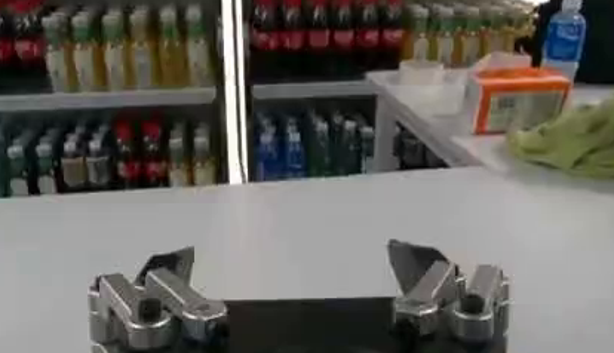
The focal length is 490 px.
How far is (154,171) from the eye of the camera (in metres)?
1.349

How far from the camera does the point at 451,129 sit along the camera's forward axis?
0.836m

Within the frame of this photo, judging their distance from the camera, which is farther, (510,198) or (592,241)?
(510,198)

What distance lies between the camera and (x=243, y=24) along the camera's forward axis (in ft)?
3.825

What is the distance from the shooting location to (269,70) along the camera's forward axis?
1335mm

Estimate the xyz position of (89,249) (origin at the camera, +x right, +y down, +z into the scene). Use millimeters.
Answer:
(-215, 72, 476)

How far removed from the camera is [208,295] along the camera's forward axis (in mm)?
423

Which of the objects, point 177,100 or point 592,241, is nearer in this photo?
point 592,241

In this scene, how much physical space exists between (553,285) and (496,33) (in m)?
1.118

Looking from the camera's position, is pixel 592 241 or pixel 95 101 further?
pixel 95 101

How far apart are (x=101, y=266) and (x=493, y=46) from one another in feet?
4.221

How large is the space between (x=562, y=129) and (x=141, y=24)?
39.60 inches

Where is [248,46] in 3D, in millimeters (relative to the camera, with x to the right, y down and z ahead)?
(-147, -322, 1201)

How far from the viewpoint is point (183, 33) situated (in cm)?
127.6

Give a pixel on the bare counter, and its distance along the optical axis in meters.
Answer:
(292,227), 0.528 meters

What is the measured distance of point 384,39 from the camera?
53.15 inches

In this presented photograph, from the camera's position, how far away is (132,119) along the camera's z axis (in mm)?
1434

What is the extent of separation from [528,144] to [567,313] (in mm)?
341
